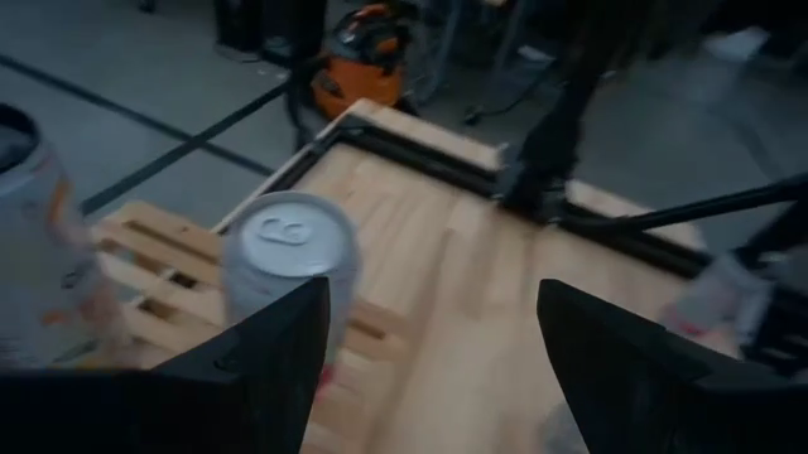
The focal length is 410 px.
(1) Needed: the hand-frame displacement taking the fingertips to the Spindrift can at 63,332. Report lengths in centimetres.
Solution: To get to the Spindrift can at 63,332: 15.8 cm to the left, 4.5 cm down and 5.2 cm forward.
